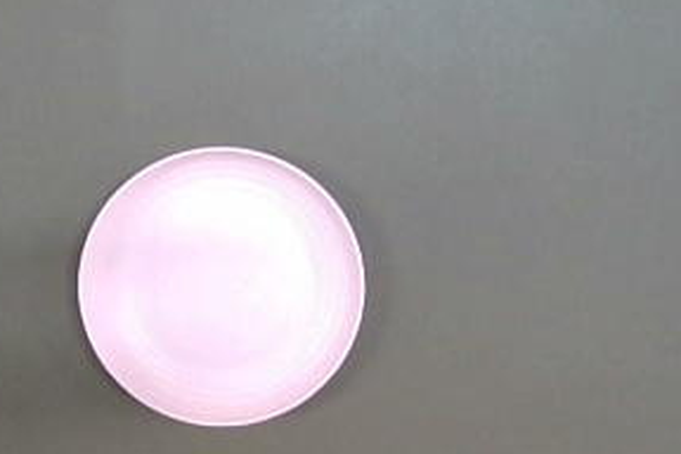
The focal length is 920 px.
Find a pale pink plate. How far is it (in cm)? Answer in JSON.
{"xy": [223, 261], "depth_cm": 64.8}
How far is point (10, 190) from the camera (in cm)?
63.9
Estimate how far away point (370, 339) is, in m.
0.669
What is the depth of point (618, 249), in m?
0.668
